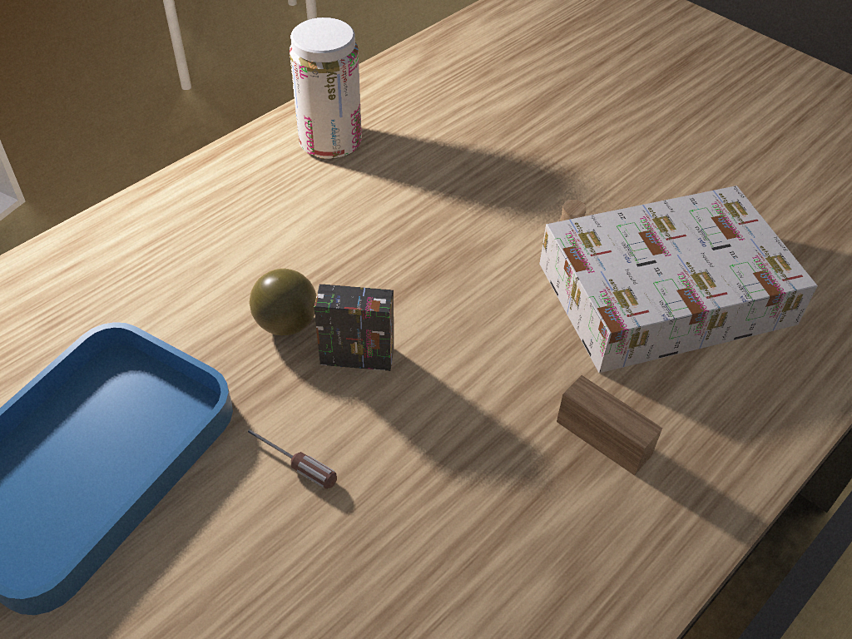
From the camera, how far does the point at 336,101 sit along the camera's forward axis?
1.033 m

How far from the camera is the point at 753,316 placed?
89.9 cm

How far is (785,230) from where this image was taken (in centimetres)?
103.2

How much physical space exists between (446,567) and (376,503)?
0.277 ft

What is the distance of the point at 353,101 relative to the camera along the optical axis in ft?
3.441

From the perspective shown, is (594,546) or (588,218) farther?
(588,218)

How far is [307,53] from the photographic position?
98.9 cm

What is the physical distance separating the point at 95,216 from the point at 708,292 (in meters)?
0.670

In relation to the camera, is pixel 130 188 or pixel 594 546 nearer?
pixel 594 546

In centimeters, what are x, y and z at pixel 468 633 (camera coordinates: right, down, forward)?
(3.3, 24.9, 71.7)

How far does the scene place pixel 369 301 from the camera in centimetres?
83.1

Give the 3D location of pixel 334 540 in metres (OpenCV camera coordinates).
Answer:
(-0.077, 0.187, 0.767)

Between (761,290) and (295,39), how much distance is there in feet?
1.839

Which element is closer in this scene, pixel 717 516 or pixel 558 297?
pixel 717 516

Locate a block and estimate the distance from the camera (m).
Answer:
[608,424], 0.798 m

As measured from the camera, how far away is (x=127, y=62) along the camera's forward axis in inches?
105.80

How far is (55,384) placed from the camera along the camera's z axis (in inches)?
33.66

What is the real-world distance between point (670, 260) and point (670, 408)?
15.3 centimetres
